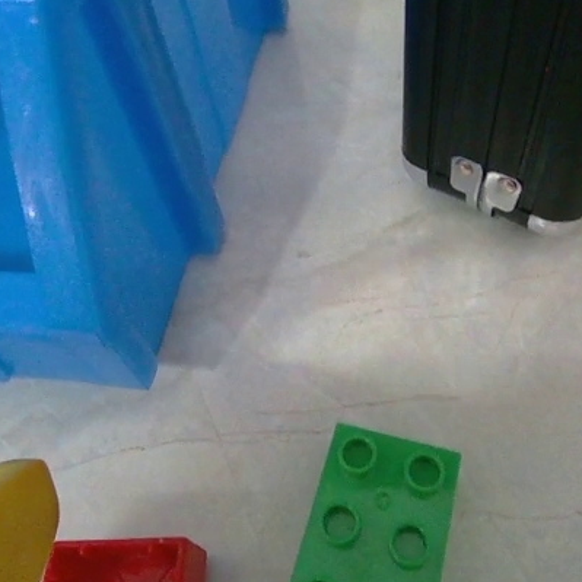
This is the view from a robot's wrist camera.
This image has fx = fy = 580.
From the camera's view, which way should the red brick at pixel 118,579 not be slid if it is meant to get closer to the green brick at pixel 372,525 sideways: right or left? left
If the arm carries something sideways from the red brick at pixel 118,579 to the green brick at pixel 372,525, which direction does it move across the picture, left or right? right
